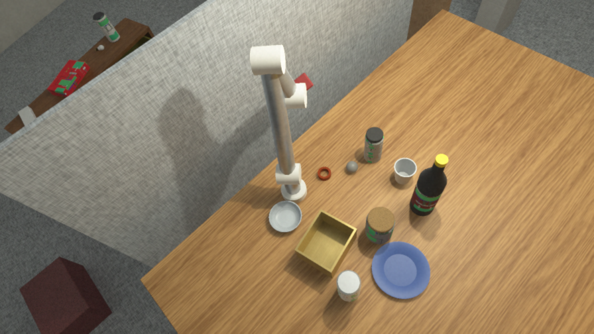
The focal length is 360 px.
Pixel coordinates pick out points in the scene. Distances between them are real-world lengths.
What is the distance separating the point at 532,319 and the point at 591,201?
0.429m

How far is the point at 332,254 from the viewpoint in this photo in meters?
1.123

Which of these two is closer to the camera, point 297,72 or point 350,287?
point 350,287

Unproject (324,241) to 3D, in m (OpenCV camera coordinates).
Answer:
(0.088, 0.239, 1.146)

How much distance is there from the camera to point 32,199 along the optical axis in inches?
35.50

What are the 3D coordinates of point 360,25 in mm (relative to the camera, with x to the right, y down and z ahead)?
(268, -592, 1496)

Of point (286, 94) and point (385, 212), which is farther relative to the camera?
point (385, 212)

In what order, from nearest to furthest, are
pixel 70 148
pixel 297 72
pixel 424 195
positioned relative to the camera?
pixel 70 148
pixel 424 195
pixel 297 72

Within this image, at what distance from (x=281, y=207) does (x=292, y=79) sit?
1.557 ft

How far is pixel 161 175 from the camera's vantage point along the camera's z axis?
1184 millimetres

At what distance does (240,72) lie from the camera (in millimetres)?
1156

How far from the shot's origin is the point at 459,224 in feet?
3.672

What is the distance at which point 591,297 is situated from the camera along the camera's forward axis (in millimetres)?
977

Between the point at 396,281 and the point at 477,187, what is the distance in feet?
1.374

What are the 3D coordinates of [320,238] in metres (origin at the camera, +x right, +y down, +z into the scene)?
(0.076, 0.232, 1.152)

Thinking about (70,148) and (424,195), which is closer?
(70,148)

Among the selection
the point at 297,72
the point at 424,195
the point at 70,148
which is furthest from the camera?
the point at 297,72

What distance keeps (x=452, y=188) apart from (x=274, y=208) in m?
0.594

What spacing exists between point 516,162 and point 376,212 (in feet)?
1.774

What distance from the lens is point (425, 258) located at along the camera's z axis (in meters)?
1.069

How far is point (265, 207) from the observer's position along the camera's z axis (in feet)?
4.047

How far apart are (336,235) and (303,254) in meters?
0.150

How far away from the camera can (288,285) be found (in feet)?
3.601
